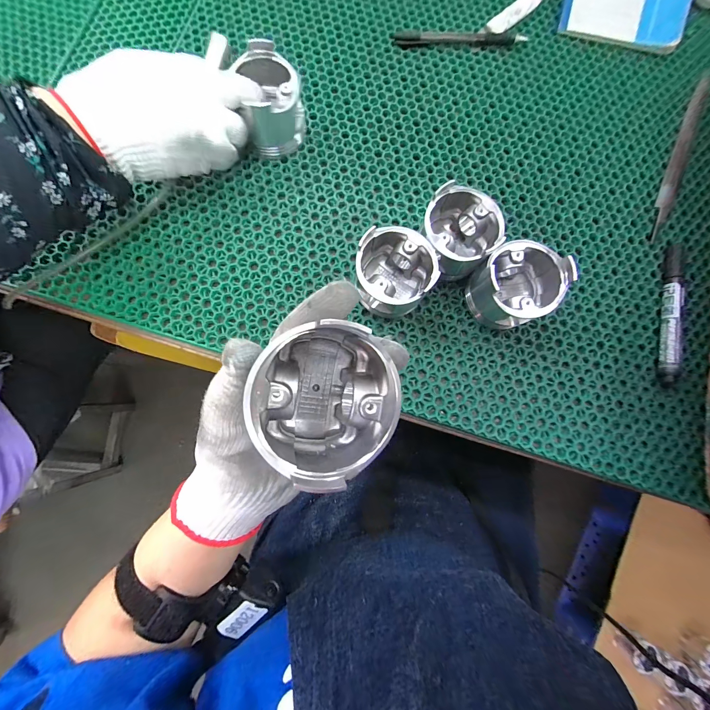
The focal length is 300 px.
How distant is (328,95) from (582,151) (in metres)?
0.29

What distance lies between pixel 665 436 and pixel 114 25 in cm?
73.0

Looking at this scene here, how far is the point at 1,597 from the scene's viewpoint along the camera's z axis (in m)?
0.80

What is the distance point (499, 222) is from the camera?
10.49 inches

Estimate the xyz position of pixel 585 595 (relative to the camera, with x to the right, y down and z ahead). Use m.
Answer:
(0.636, 0.665, 0.829)

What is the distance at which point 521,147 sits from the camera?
1.091 ft

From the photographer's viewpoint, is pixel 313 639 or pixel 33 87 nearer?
pixel 313 639

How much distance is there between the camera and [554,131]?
33.6 centimetres

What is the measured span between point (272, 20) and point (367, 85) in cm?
13.9

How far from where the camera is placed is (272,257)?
0.31 m

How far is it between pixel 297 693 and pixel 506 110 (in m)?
0.53

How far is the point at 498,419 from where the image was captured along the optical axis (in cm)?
29.3

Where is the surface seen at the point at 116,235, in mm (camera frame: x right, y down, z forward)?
(-242, -121, 305)

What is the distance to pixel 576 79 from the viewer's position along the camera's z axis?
0.34m

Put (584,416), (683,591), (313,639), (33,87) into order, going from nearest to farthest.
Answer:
(313,639) < (33,87) < (584,416) < (683,591)

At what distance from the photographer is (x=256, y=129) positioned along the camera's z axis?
30.2 centimetres

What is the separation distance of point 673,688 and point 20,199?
130.3cm

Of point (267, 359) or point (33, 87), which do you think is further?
point (33, 87)

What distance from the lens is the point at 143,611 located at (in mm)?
194

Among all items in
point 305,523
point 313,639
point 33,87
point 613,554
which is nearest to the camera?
point 313,639

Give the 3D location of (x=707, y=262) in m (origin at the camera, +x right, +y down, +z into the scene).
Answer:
(0.360, -0.095, 0.307)

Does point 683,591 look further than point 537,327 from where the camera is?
Yes

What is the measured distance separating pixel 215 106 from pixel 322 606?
39.2 centimetres
